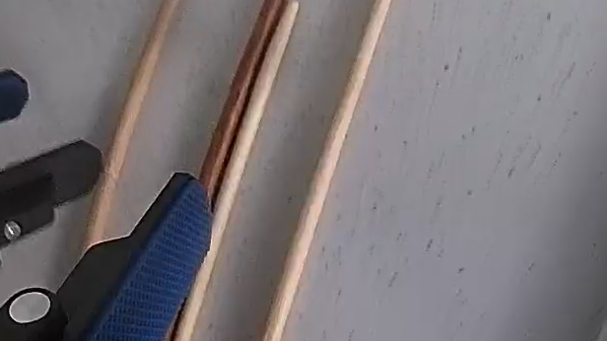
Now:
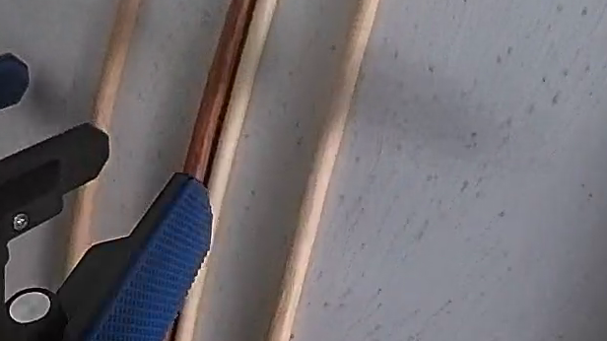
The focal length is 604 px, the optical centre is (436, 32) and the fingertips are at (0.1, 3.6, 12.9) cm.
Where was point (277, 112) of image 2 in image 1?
[270, 171]
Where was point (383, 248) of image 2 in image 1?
[357, 296]
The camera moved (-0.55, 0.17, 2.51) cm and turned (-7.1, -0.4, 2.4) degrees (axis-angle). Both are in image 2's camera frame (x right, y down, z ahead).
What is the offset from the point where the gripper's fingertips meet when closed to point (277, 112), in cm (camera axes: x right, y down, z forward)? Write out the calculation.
Same point in image 1: (270, 171)
Lens distortion: too large to triangulate
Depth ≈ 15.8 cm
Right of the camera ≈ -4.3 cm
Down from the camera ≈ 2.2 cm
Offset = (right, down, depth) − fingertips = (-4.3, 2.2, 15.8) − (0.1, 3.6, 12.9) = (-4.4, -1.4, 2.9) cm
Is that point where the fingertips would close? no
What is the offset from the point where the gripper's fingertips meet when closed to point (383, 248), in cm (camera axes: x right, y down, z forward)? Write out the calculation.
Same point in image 1: (357, 296)
Lens distortion: too large to triangulate
Depth ≈ 14.9 cm
Right of the camera ≈ -1.4 cm
Down from the camera ≈ 5.6 cm
Offset = (right, down, depth) − fingertips = (-1.4, 5.6, 14.9) − (0.1, 3.6, 12.9) = (-1.5, 2.0, 2.0) cm
Is that point where the fingertips would close? no
